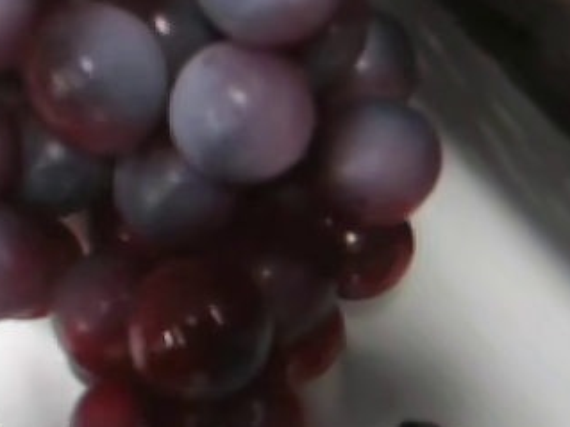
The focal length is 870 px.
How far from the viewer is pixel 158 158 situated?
105 millimetres

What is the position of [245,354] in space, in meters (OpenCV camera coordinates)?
(-0.005, 0.017, 0.104)

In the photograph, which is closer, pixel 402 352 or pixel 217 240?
pixel 217 240

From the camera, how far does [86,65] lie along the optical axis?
99mm

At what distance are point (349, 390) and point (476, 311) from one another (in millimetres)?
27

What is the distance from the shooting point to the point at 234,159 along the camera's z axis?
99 millimetres

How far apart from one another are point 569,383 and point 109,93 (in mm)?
106

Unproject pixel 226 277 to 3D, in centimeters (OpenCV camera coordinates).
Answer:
(-0.7, 0.8, 10.5)

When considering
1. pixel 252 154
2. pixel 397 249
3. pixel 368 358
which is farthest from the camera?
pixel 368 358

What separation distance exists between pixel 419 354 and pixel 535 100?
51mm

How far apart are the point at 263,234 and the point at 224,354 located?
0.02 metres

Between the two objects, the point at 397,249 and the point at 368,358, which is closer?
the point at 397,249

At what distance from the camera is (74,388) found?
153 millimetres

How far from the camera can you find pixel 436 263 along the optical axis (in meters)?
0.16

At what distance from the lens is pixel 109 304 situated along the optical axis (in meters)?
0.11

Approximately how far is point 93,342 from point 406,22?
0.09 meters

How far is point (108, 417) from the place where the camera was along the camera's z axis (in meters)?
0.11

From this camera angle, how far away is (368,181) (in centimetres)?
11.0

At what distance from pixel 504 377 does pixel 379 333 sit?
0.02 m

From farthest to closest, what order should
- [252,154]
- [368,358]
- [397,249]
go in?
[368,358] → [397,249] → [252,154]

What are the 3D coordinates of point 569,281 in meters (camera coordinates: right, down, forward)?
(0.051, 0.013, 0.167)

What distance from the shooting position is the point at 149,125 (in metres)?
0.10

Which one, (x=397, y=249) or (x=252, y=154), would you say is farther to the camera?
(x=397, y=249)
